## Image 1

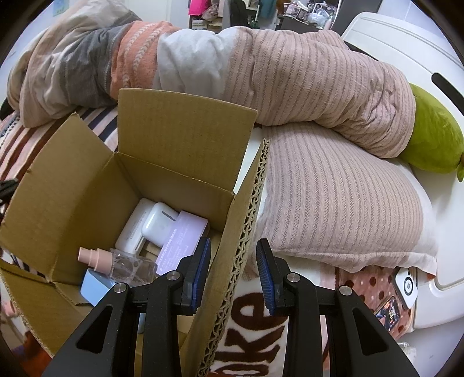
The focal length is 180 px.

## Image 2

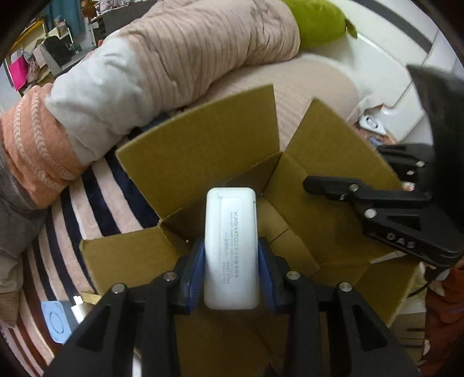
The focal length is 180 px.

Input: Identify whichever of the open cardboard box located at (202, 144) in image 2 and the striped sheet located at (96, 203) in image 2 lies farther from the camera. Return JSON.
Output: {"value": "striped sheet"}
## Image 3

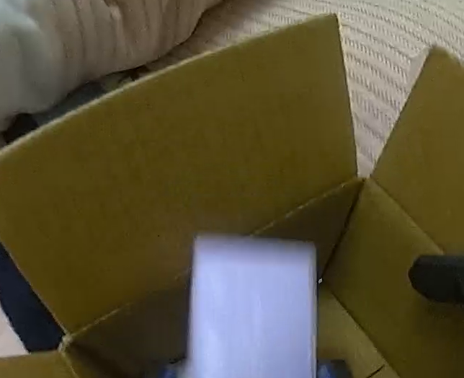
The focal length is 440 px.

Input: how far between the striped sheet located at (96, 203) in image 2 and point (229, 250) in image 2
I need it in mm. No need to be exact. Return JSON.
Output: {"value_mm": 271}
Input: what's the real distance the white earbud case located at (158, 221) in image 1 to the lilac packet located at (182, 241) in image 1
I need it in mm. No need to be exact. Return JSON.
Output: {"value_mm": 40}
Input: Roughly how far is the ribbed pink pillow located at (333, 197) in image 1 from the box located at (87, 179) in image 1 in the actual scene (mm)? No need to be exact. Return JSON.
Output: {"value_mm": 270}
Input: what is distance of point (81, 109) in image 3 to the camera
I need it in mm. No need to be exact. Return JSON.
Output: {"value_mm": 118}
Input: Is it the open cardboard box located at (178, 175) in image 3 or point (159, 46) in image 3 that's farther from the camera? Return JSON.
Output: {"value": "point (159, 46) in image 3"}
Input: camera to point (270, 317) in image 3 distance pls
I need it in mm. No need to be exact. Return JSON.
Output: {"value_mm": 115}
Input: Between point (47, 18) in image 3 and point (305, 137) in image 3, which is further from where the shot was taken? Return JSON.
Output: {"value": "point (47, 18) in image 3"}
